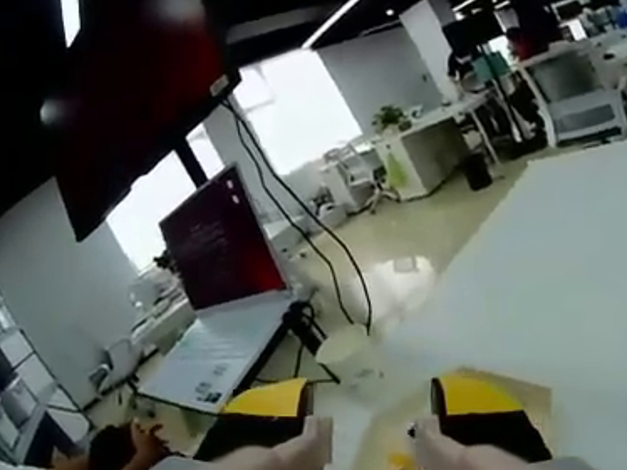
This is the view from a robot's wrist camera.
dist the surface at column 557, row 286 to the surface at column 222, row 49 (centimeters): 52.5
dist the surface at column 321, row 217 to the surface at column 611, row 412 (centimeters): 448.8
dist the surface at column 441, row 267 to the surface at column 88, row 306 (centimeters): 376.6
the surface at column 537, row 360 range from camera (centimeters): 31.5
